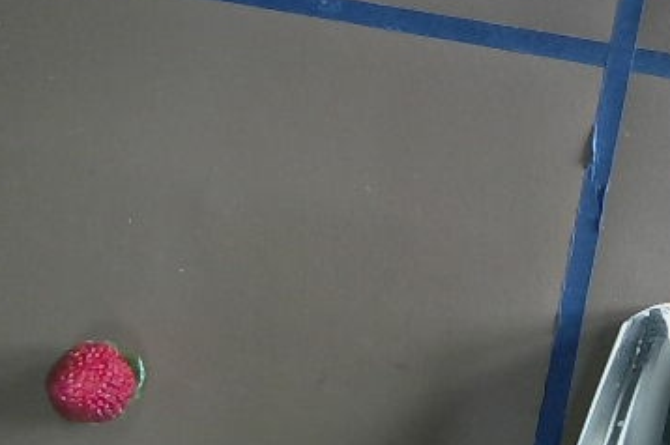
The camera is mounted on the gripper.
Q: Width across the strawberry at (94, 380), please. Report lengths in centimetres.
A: approx. 3.1 centimeters
